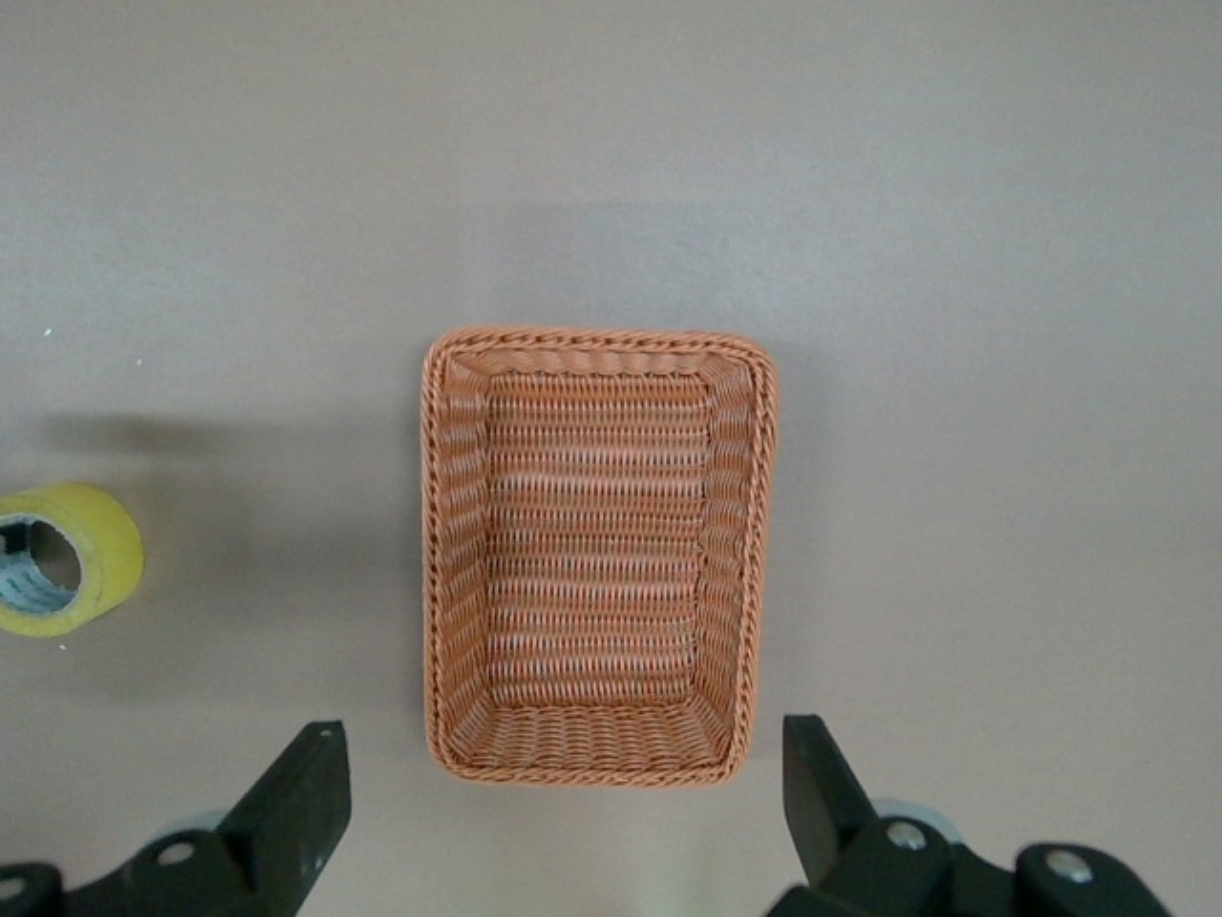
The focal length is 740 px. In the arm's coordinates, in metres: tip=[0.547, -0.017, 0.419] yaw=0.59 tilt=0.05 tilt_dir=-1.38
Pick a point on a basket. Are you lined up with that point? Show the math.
Basket: at (600, 459)
Spot straight below the gripper: (607, 450)
Offset right in the image ≈ -0.006 m
Offset up in the image ≈ -0.007 m
Image right, in the arm's axes = (cos(yaw), sin(yaw)) = (cos(0.59), sin(0.59)) = (0.831, 0.556)
Image up, in the arm's axes = (-sin(yaw), cos(yaw)) = (-0.556, 0.831)
Move = offset right × image right + offset up × image up = -0.006 × (0.831, 0.556) + (-0.007) × (-0.556, 0.831) = (-0.001, -0.009) m
Target = tip + move = (0.547, -0.017) + (-0.001, -0.009) = (0.546, -0.026) m
Length of the move = √((-0.001)² + (-0.009)²) = 0.009 m
Lined up (within 0.02 m)? 0.009 < 0.02, so yes
